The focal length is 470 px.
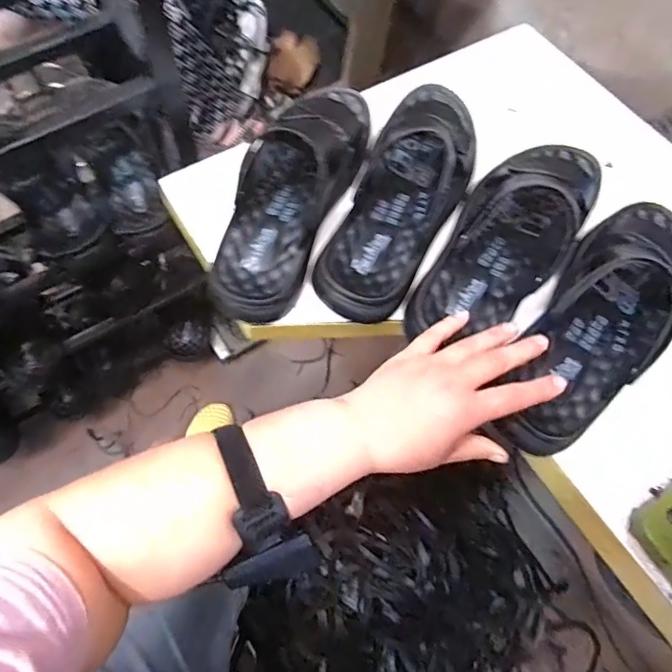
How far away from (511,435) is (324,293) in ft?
0.646

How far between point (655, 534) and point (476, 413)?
0.601 feet

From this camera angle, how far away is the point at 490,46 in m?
0.606

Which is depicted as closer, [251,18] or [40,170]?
[40,170]

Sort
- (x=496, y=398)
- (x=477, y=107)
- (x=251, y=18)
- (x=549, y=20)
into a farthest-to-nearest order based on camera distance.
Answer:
(x=251, y=18), (x=549, y=20), (x=477, y=107), (x=496, y=398)

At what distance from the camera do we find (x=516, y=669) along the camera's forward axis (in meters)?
1.047

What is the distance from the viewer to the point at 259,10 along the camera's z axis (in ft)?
4.271

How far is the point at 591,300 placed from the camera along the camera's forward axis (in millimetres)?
477

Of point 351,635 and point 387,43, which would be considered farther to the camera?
point 387,43

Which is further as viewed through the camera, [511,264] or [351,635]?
[351,635]

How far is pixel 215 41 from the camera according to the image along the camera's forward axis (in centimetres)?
123.7

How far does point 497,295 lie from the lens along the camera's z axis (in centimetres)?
45.2

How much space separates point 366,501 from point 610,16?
112.7cm

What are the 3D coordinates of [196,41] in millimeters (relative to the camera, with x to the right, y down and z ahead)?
(-319, -670, 995)

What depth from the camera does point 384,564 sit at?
2.543 ft

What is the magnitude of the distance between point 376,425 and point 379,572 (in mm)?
511

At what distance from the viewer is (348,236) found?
45.0cm

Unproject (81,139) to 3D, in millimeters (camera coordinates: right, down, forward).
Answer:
(-358, -277, 604)

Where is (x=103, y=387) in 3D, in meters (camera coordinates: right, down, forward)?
(-0.511, 0.111, 0.986)

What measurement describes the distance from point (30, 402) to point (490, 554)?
99.4 cm

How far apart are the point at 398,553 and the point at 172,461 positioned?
57.9cm

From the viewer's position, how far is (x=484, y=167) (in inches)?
20.96

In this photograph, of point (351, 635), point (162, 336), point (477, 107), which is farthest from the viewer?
point (162, 336)
